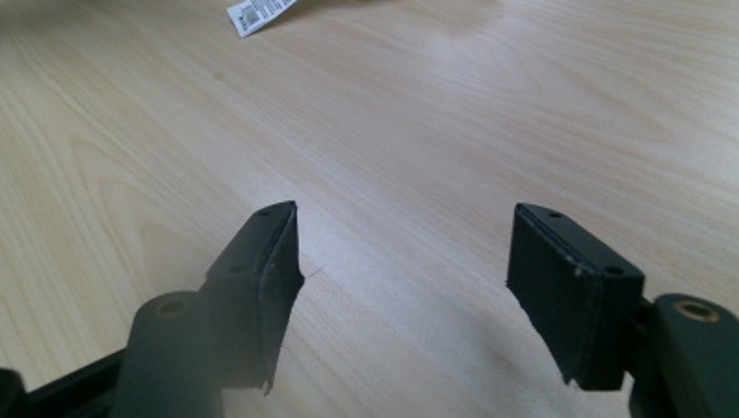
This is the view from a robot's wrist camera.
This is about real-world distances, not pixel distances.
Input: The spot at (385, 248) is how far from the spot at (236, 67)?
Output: 5.7 inches
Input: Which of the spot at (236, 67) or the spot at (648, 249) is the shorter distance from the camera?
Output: The spot at (648, 249)
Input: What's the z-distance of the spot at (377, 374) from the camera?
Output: 4.9 inches
